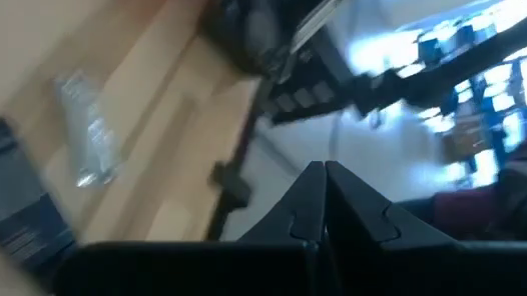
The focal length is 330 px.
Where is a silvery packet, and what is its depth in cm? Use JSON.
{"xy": [86, 132], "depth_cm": 23.2}
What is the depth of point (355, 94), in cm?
63.0
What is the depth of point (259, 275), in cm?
3.5
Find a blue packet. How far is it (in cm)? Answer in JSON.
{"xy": [6, 186], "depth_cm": 18.3}
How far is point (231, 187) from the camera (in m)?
0.330
